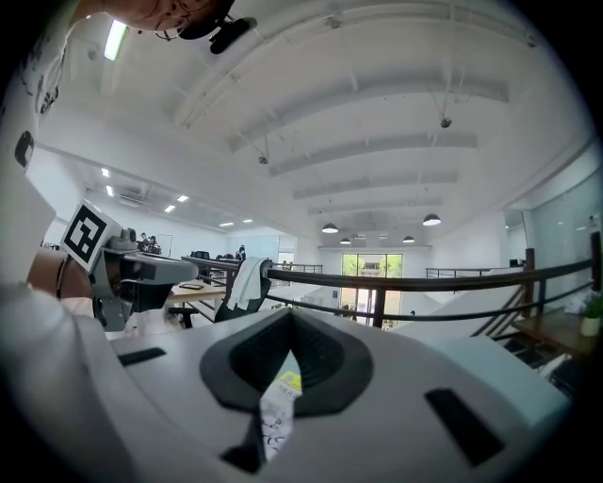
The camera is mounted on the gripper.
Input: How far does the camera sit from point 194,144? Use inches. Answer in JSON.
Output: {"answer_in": 91.7}
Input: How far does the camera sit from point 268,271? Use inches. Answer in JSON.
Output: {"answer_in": 44.6}
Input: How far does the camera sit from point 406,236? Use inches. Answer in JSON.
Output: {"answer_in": 213.3}
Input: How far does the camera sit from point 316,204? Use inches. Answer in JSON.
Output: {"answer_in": 223.8}
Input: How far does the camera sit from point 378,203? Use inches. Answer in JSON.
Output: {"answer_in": 193.6}
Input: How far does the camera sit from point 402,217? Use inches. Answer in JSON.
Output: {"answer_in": 206.6}
